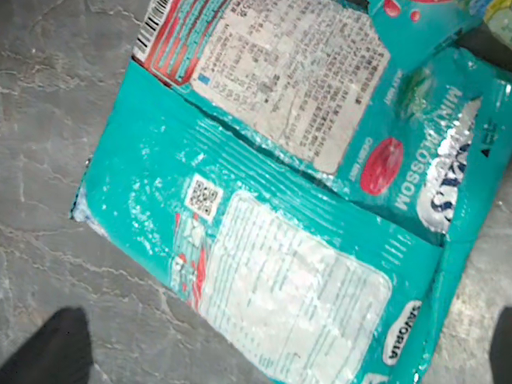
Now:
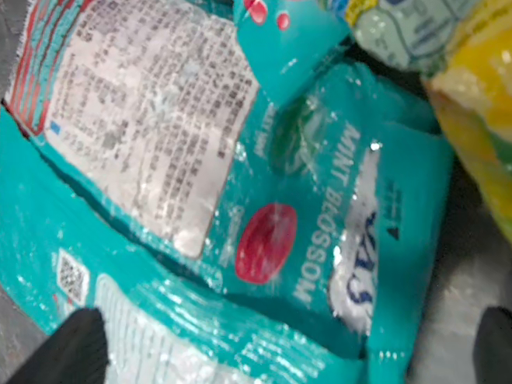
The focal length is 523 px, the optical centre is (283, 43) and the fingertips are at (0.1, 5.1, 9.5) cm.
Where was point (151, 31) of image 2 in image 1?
[300, 14]
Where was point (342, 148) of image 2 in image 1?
[446, 102]
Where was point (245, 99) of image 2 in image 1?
[378, 65]
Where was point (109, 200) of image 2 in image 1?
[255, 133]
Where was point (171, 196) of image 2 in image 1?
[316, 129]
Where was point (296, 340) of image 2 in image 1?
[398, 233]
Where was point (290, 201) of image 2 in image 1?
[401, 139]
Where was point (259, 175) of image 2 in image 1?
[385, 117]
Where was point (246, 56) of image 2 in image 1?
[380, 37]
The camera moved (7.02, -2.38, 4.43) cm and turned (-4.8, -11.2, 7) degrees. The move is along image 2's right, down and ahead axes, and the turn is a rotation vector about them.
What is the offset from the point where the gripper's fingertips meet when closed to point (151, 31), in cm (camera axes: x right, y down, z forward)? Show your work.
Match in image 1: (300, 14)
Lens distortion: small
Without the rotation = (300, 14) rotated by (4.8, 11.2, -7) degrees = (398, -40)
Parallax in x = 398 − 151 = 247 px
Pixels from centre = 398 − 283 = 115 px
Depth = (focal length × move right − pixels from centre × move ahead) / parallax = (523 × 7.02 − 115 × 4.43) / 247 = (3671.46 − 509.45) / 247 = 3162.01 / 247 = 12.8 cm
Right of the camera = (x − centre x) × depth / focal length = (151 − 283) × 12.8 / 523 = -3.2 cm
Down from the camera = (y − centre y) × depth / focal length = (31 − 43) × 12.8 / 523 = -0.3 cm
From the fingertips = (right, down, depth) − fingertips = (-3.2, -0.3, 12.8) − (0.1, 5.1, 9.5) = (-3.3, -5.4, 3.3) cm
If I closed now, would that point be between the fingertips? no
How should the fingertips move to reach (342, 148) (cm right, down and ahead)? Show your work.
Match in image 1: (446, 102)
Lens distortion: small
Without the rotation = (446, 102) rotated by (4.8, 11.2, -7) degrees = (570, 33)
Parallax in x = 570 − 342 = 228 px
Pixels from centre = 570 − 283 = 287 px
Depth = (focal length × move right − pixels from centre × move ahead) / parallax = (523 × 7.02 − 287 × 4.43) / 228 = (3671.46 − 1271.41) / 228 = 2400.05 / 228 = 10.5 cm
Right of the camera = (x − centre x) × depth / focal length = (342 − 283) × 10.5 / 523 = 1.2 cm
Down from the camera = (y − centre y) × depth / focal length = (148 − 43) × 10.5 / 523 = 2.1 cm
From the fingertips = (right, down, depth) − fingertips = (1.2, 2.1, 10.5) − (0.1, 5.1, 9.5) = (1.1, -3.0, 1.0) cm
If I closed now, would that point be between the fingertips? no
